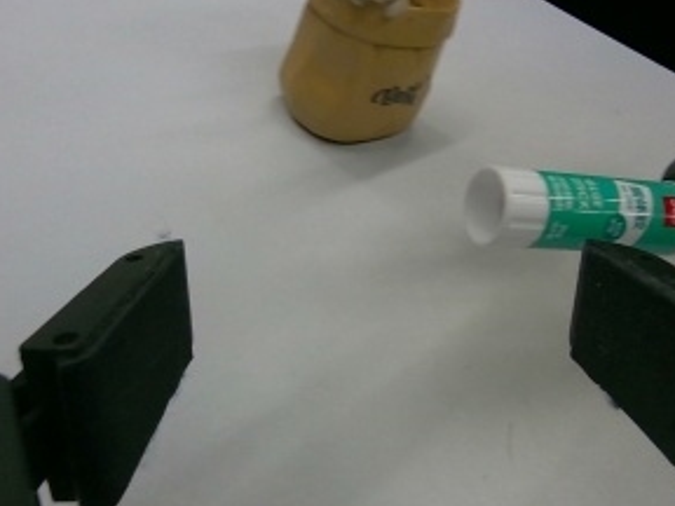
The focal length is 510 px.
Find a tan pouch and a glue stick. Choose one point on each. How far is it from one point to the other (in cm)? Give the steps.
Tan pouch: pixel (357, 66), depth ≈ 24.8 cm
Glue stick: pixel (533, 209), depth ≈ 14.7 cm
Gap in the image plane ≈ 8.8 cm
Depth gap = 24.8 - 14.7 = 10.1 cm
Straight-line distance = sqrt(gap in the image plane^2 + depth gap^2) = sqrt(8.8^2 + 10.1^2) = 13.4 cm
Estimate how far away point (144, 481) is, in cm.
14.2
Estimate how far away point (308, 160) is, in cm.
26.5
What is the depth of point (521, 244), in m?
0.154
